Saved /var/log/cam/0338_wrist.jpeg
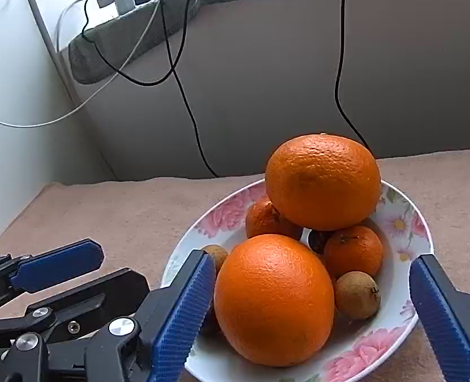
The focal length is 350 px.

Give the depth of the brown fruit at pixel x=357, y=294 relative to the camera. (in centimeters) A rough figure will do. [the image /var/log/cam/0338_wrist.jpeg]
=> 17
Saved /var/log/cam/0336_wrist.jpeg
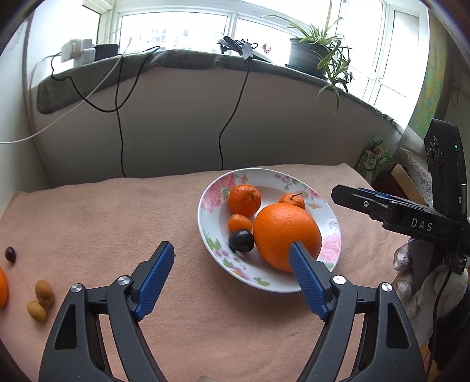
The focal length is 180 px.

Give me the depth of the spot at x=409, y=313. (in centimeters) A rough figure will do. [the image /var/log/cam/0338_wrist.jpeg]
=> 15
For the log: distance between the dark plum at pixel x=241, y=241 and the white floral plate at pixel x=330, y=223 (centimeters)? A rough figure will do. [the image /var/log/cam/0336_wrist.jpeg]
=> 13
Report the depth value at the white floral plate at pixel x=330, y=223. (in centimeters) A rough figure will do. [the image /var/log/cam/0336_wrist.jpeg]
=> 21
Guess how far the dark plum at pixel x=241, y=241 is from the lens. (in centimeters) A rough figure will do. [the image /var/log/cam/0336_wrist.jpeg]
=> 18
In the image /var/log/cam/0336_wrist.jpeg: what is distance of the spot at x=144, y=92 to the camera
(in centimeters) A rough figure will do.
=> 28
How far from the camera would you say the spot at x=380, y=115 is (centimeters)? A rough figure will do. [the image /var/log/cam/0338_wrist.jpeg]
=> 40
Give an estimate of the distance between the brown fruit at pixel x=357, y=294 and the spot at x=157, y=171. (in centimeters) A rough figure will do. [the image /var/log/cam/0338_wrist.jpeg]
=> 51
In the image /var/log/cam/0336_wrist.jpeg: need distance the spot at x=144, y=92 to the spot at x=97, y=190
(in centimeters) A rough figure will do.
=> 21
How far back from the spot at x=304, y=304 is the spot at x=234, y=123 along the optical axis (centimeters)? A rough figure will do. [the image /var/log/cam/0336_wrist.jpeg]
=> 24
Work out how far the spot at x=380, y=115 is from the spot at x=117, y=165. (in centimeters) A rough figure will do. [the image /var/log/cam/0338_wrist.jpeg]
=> 50
